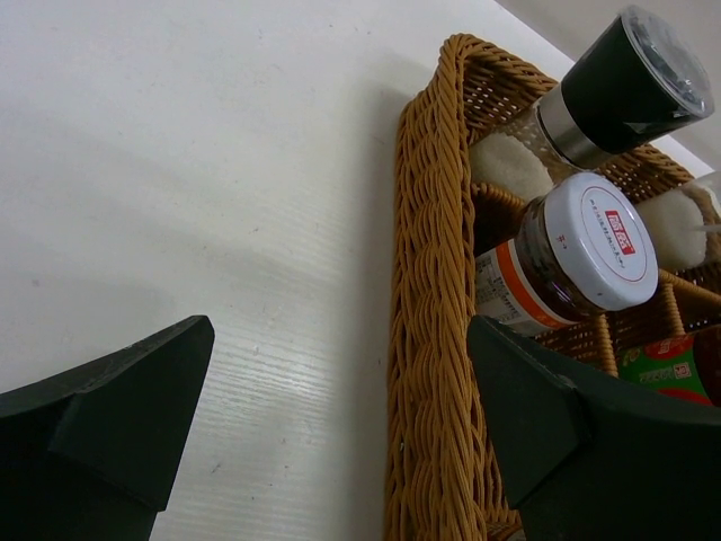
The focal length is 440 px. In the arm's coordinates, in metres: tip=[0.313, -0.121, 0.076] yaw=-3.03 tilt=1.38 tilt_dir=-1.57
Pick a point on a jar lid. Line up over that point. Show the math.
Jar lid: at (599, 239)
Going straight down, the gripper lands at: (270, 368)
Offset right in the picture ~ 0.097 m
Offset up in the picture ~ 0.041 m
Picture right, in the arm's axes = (cos(yaw), sin(yaw)) = (cos(-3.03), sin(-3.03)) = (-0.994, -0.111)
Picture up, in the arm's axes = (-sin(yaw), cos(yaw)) = (0.111, -0.994)
Move = offset right * picture right + offset up * picture up = 0.097 * (-0.994, -0.111) + 0.041 * (0.111, -0.994) = (-0.092, -0.052) m
Goal = tip + move = (0.313, -0.121) + (-0.092, -0.052) = (0.221, -0.173) m
Distance to move = sqrt((-0.092)**2 + (-0.052)**2) = 0.106 m
Lined up before moving (within 0.02 m)? 0.106 >= 0.02, so no
